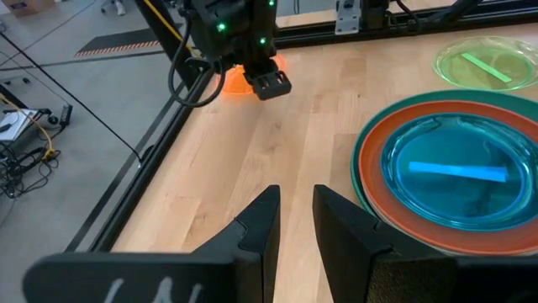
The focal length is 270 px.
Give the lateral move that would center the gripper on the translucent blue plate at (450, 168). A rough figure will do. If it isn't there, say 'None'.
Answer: right: 20 cm
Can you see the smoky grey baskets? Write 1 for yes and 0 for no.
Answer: 0
